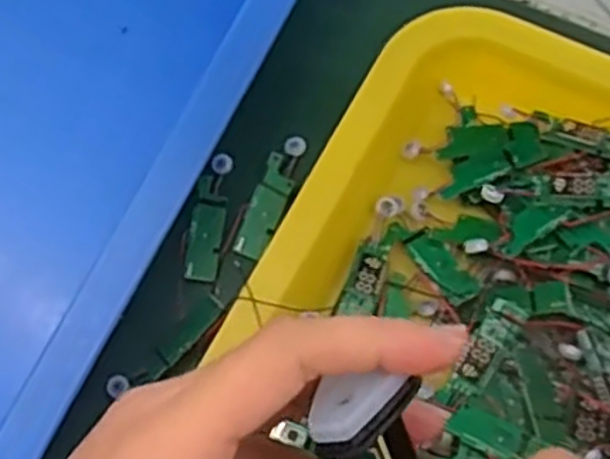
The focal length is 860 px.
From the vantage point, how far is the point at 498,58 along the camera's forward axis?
12.85 inches

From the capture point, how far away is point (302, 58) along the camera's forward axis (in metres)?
0.37

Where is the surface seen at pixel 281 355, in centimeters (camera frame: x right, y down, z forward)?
(-0.5, 2.8, 18.8)

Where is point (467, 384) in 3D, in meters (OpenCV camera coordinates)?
(0.055, 0.052, 0.294)

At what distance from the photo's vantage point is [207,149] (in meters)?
0.30

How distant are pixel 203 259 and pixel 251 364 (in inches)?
5.79

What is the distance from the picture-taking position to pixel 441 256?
318mm

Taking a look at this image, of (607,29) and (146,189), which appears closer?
(146,189)

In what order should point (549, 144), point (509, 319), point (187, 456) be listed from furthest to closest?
1. point (549, 144)
2. point (509, 319)
3. point (187, 456)

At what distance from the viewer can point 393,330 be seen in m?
0.19

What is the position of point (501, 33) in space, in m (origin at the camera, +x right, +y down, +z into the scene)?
(0.073, -0.073, 0.321)

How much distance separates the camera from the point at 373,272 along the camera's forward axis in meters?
0.32

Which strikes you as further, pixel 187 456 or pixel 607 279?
pixel 607 279

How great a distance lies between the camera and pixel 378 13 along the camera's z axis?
37.4 cm

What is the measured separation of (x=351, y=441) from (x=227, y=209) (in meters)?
0.16

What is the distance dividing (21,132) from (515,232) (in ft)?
1.30

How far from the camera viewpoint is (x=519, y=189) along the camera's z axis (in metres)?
0.32

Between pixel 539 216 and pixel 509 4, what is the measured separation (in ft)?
0.35

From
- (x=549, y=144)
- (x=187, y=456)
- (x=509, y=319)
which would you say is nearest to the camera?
(x=187, y=456)

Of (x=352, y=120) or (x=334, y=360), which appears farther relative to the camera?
(x=352, y=120)

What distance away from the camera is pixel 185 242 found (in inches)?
13.05

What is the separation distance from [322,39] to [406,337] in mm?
209

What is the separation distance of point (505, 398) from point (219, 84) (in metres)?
0.15
